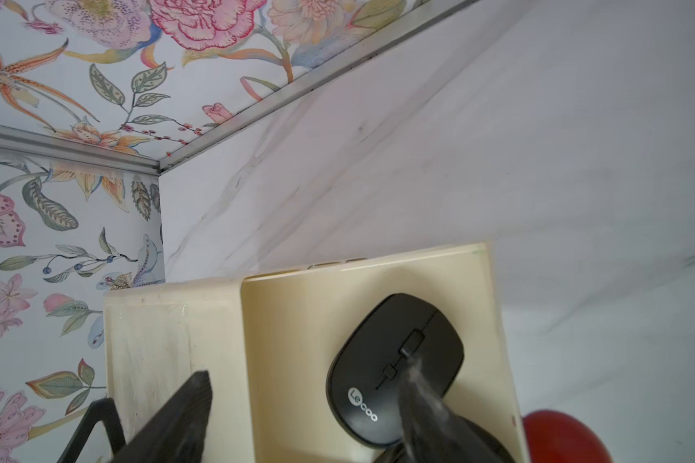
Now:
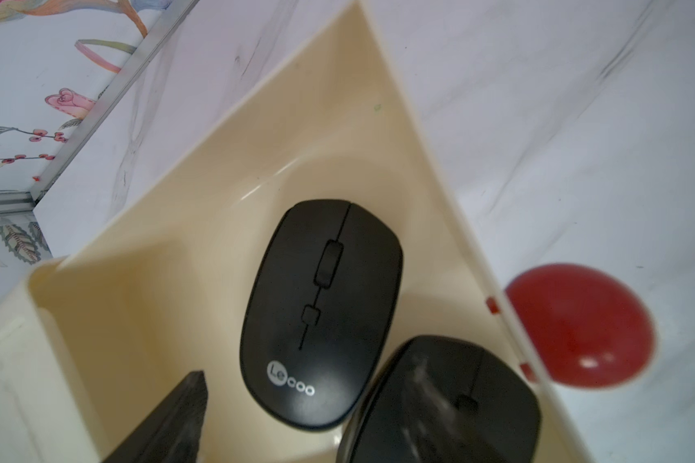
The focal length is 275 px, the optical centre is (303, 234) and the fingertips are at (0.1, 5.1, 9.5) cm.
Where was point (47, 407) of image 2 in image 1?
[212, 356]
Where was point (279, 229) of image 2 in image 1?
[380, 305]
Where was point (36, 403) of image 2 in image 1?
[206, 351]
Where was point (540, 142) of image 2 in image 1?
[605, 297]
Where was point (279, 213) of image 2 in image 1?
[382, 293]
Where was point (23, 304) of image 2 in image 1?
[233, 297]
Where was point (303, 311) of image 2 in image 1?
[385, 366]
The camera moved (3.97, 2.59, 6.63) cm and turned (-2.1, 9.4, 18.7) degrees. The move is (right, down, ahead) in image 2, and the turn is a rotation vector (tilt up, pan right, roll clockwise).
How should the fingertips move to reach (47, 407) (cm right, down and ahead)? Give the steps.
Same point in image 1: (212, 356)
Lens distortion: small
With the camera's turn undone = (212, 356) rotated by (2.1, -9.4, -18.7) degrees = (207, 382)
Parallax in x = 207 − 47 = 160 px
Pixels from centre = 207 − 303 = -96 px
Depth = (focal length × move right − pixels from centre × move ahead) ÷ parallax = (275 × 3.97 − (-96) × 6.63) ÷ 160 = (1091.75 − (-636.48)) ÷ 160 = 1728.23 ÷ 160 = 10.8 cm
Right of the camera ≈ -10.1 cm
Down from the camera ≈ 6.4 cm
From the fingertips = (right, down, depth) − fingertips = (-10.1, 6.4, 10.8) − (0.1, 5.1, 9.5) = (-10.2, 1.3, 1.3) cm
If I closed now, would that point be between the fingertips? no
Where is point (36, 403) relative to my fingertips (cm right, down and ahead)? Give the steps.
Same point in image 1: (206, 351)
Lens distortion: small
With the camera's turn undone = (206, 351) rotated by (2.1, -9.4, -18.7) degrees = (199, 380)
Parallax in x = 199 − 36 = 163 px
Pixels from centre = 199 − 303 = -104 px
Depth = (focal length × move right − pixels from centre × move ahead) ÷ parallax = (275 × 3.97 − (-104) × 6.63) ÷ 163 = (1091.75 − (-689.52)) ÷ 163 = 1781.27 ÷ 163 = 10.9 cm
Right of the camera ≈ -10.6 cm
Down from the camera ≈ 6.3 cm
From the fingertips = (right, down, depth) − fingertips = (-10.6, 6.3, 10.9) − (0.1, 5.1, 9.5) = (-10.7, 1.2, 1.4) cm
If I closed now, would that point be between the fingertips? no
